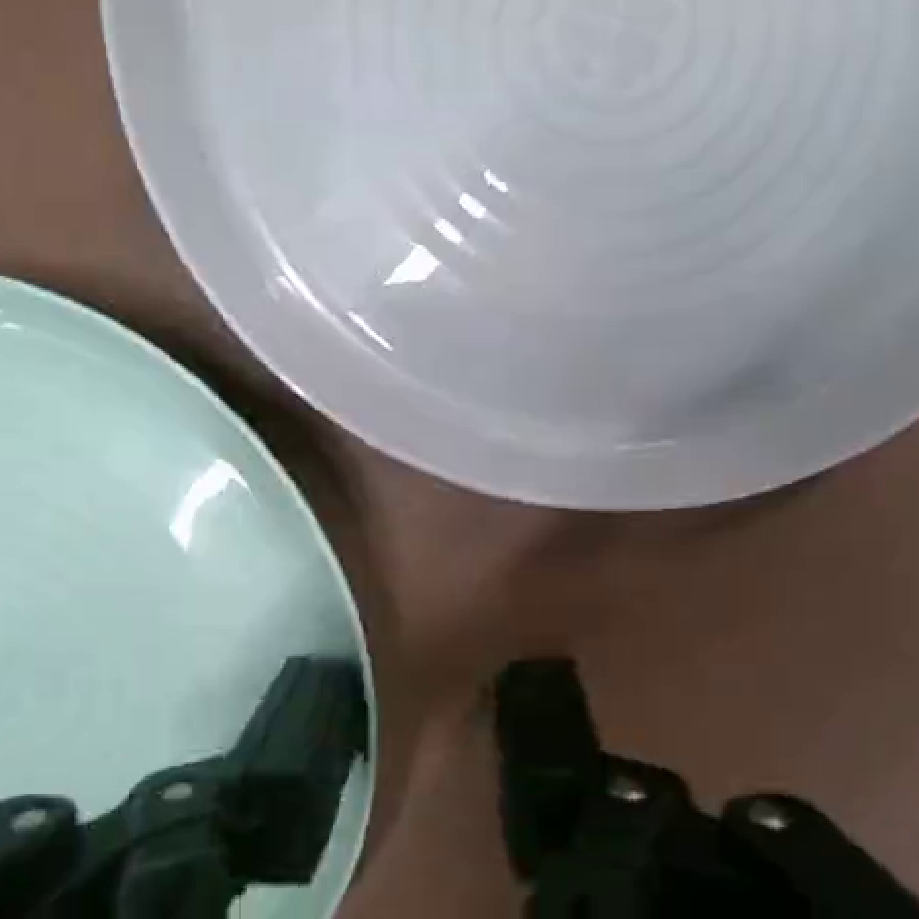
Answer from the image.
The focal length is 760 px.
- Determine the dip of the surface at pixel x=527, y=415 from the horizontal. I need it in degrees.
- 20 degrees
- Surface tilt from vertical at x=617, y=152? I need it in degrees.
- 90 degrees
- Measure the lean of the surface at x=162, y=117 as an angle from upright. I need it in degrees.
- 52 degrees
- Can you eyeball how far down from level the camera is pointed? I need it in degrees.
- 81 degrees
